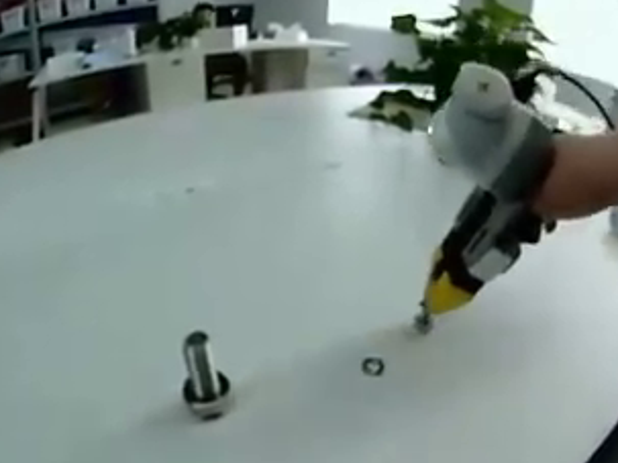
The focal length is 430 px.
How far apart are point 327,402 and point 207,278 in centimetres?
19.6

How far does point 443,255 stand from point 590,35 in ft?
8.578

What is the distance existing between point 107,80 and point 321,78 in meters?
2.080

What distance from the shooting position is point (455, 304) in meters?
0.333

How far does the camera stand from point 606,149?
23.7 centimetres

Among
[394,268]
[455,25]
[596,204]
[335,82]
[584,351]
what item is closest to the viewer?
[596,204]

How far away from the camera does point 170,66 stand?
8.674ft

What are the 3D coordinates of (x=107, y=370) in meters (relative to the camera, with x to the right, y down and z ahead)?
(-0.170, 0.111, 0.321)

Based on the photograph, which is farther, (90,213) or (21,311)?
(90,213)

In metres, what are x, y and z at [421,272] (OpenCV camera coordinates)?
(0.123, 0.042, 0.461)

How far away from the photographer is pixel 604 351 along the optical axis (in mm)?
360

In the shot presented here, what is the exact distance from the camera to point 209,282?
0.432 m

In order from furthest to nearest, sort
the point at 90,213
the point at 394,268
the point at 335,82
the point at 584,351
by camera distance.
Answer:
the point at 335,82
the point at 90,213
the point at 394,268
the point at 584,351

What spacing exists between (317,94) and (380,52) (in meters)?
2.690

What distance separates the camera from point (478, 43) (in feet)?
2.822

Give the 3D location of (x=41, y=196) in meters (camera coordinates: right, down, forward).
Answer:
(-0.455, -0.080, 0.644)

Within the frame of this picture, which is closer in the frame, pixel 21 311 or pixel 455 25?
pixel 21 311

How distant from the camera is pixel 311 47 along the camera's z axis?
319.4 centimetres

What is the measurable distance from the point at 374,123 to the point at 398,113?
113 millimetres

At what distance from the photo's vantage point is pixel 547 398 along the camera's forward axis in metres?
0.309

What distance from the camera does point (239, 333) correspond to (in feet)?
1.207

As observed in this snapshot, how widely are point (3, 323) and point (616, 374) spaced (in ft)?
2.076

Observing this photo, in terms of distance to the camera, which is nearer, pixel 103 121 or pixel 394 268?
pixel 394 268
